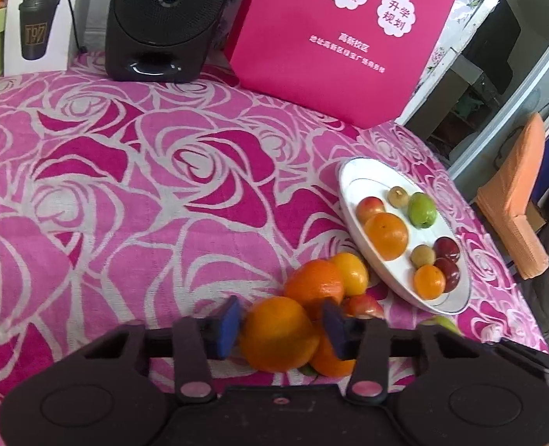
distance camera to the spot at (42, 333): 102 mm
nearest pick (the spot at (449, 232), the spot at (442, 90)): The spot at (449, 232)
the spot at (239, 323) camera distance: 137 mm
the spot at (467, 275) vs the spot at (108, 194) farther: The spot at (467, 275)
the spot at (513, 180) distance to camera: 798 mm
